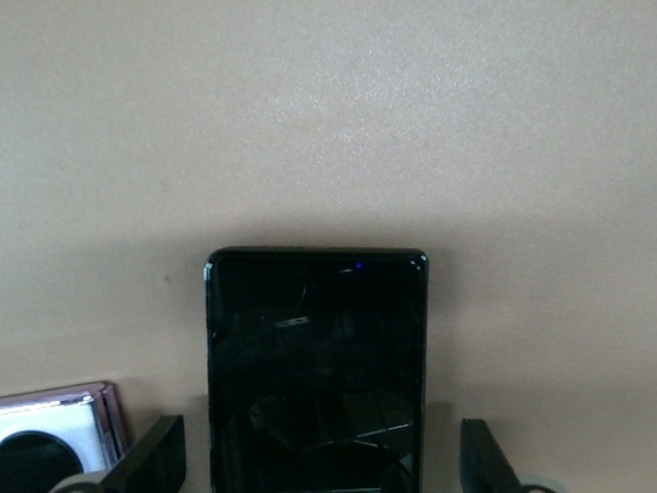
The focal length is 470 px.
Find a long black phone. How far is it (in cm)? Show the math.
Location: (316, 379)
Opposite edges: (208, 391), (425, 391)
Apparent span = 425 - 208 = 217 px
Real span ≈ 7.0 cm
Distance from the camera = focal length · real span / apparent span = 470 · 7.0 / 217 = 15.2 cm
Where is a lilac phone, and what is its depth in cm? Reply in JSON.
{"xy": [41, 446], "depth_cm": 14.9}
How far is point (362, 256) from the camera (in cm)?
14.6
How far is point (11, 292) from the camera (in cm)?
15.9
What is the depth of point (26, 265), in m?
0.158
